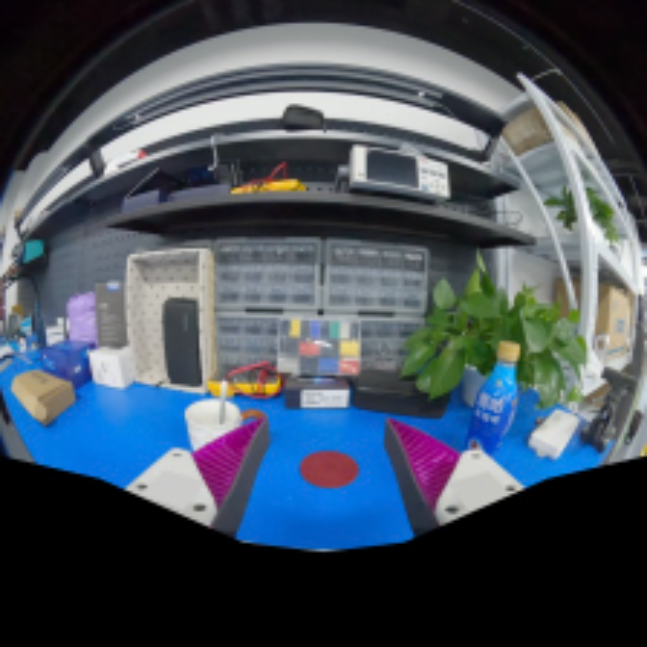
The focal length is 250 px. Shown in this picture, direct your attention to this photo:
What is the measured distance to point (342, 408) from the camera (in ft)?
1.776

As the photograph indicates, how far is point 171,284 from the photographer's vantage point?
0.588m

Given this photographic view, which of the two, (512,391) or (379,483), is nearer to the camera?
(512,391)

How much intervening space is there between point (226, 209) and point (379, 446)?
23.21 inches

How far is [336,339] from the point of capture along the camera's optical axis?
597 millimetres

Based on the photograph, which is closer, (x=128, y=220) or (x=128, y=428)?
(x=128, y=428)

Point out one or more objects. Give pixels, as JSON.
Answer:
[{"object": "wooden block", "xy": [41, 397]}, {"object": "blue table", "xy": [116, 434]}, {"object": "blue water bottle", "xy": [498, 397]}, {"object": "green plant", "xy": [492, 324]}, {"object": "white box", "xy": [111, 368]}, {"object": "small white cup", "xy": [215, 423]}]

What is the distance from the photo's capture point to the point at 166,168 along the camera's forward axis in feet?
1.868

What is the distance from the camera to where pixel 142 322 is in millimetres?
581

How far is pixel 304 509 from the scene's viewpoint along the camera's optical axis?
25.5 centimetres

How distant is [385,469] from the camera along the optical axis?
33.9 centimetres

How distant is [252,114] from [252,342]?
723mm

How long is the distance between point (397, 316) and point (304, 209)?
0.359 m

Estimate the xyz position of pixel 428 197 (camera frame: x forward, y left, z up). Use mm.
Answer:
(455, -219, 263)

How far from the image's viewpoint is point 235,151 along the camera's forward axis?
0.557 m

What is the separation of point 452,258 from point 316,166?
555 millimetres

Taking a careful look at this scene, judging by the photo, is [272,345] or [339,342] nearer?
[339,342]

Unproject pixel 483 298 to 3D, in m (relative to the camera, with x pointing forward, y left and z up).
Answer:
(0.427, -0.314, 0.046)
